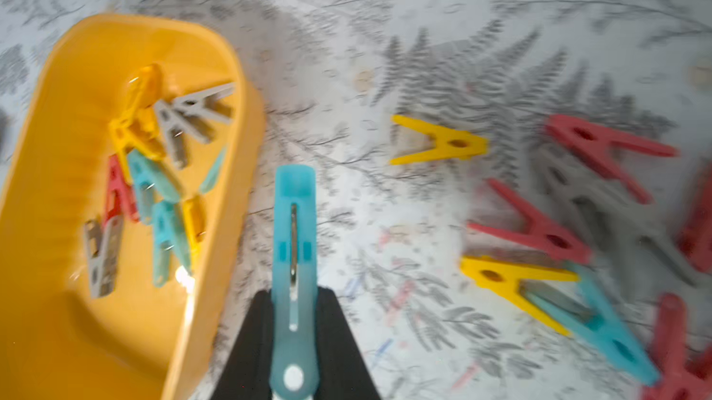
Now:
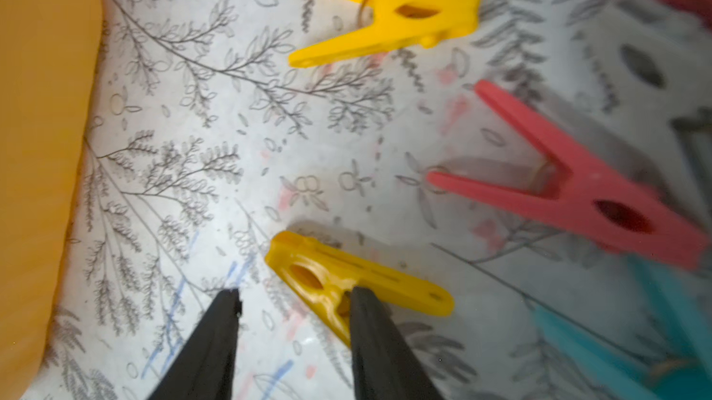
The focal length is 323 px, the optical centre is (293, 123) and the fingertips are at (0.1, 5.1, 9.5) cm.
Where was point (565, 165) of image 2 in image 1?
[532, 219]
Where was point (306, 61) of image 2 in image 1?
[398, 163]
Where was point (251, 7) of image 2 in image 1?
[359, 129]
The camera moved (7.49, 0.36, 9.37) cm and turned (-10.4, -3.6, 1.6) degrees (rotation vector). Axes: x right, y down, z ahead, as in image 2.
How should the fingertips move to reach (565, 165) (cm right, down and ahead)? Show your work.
Match in image 1: (532, 219)
Lens distortion: small, but non-square pixels can throw off triangulation
Estimated depth ≈ 7.8 cm
Right of the camera = (x − centre x) × depth ÷ focal length = (565 − 293) × 7.8 ÷ 323 = 6.6 cm
Down from the camera = (y − centre y) × depth ÷ focal length = (165 − 123) × 7.8 ÷ 323 = 1.0 cm
From the fingertips = (right, down, depth) − fingertips = (6.6, 1.0, 7.8) − (0.1, 5.1, 9.5) = (6.5, -4.1, -1.7) cm
Between the fingers? no
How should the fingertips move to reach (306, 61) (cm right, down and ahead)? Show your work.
Match in image 1: (398, 163)
Lens distortion: small
Without the rotation = (398, 163) rotated by (10.4, 3.6, -1.6) degrees = (421, 101)
Parallax in x = 421 − 306 = 115 px
Pixels from centre = 421 − 293 = 128 px
Depth = (focal length × move right − pixels from centre × move ahead) ÷ parallax = (323 × 7.49 − 128 × 9.37) ÷ 115 = (2419.27 − 1199.36) ÷ 115 = 1219.91 ÷ 115 = 10.6 cm
Right of the camera = (x − centre x) × depth ÷ focal length = (306 − 293) × 10.6 ÷ 323 = 0.4 cm
Down from the camera = (y − centre y) × depth ÷ focal length = (61 − 123) × 10.6 ÷ 323 = -2.0 cm
From the fingertips = (right, down, depth) − fingertips = (0.4, -2.0, 10.6) − (0.1, 5.1, 9.5) = (0.3, -7.1, 1.1) cm
Between the fingers? no
